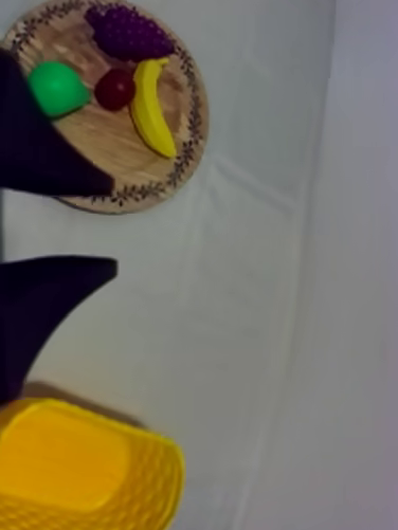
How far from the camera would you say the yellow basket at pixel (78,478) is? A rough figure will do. 435 mm
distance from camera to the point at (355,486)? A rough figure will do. 467 mm
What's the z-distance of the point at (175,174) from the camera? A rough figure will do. 513 mm
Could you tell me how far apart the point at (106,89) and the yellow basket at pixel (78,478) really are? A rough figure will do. 466 mm
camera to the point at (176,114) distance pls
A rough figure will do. 519 mm
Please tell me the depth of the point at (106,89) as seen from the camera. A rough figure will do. 443 mm
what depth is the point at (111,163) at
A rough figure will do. 468 mm
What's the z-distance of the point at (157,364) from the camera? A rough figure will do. 508 mm
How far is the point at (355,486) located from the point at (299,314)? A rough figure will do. 284 mm
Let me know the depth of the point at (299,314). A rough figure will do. 640 mm
